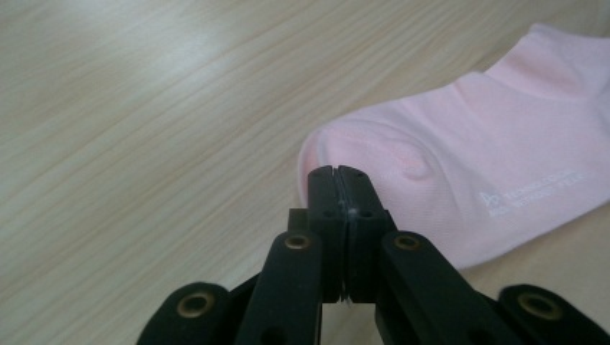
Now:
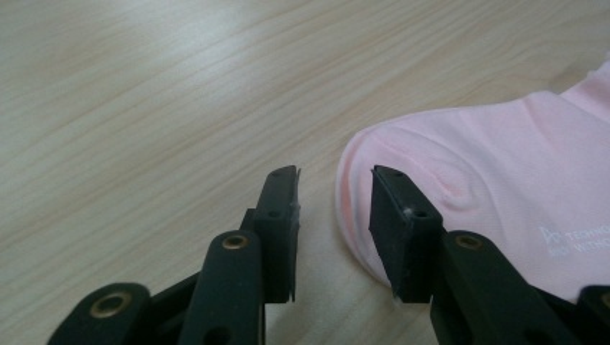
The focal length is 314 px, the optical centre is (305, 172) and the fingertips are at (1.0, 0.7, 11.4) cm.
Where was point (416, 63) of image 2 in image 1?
[382, 81]
